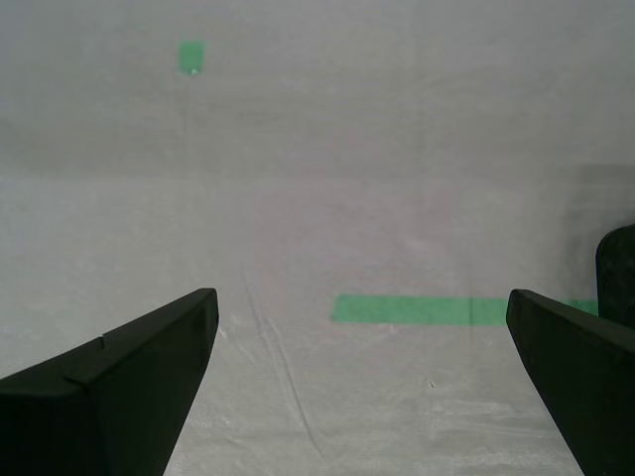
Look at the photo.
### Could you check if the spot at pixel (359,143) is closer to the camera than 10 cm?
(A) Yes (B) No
B

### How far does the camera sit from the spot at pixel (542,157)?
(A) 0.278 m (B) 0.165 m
A

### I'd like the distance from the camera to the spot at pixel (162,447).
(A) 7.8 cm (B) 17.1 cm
A

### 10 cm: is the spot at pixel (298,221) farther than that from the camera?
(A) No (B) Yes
B

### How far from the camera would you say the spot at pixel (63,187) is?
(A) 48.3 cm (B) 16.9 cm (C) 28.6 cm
C

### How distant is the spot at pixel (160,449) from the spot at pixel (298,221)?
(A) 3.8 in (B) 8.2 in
B

